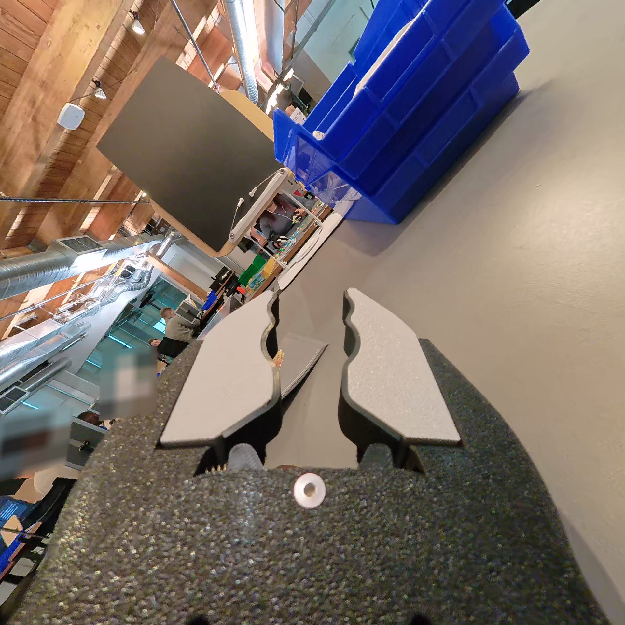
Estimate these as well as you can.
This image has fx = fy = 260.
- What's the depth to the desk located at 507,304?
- about 5.6 inches
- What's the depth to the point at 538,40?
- about 13.0 inches
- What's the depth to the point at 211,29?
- about 167.3 inches
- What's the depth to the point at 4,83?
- about 94.7 inches
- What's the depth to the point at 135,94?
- about 25.9 inches
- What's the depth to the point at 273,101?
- about 60.2 inches
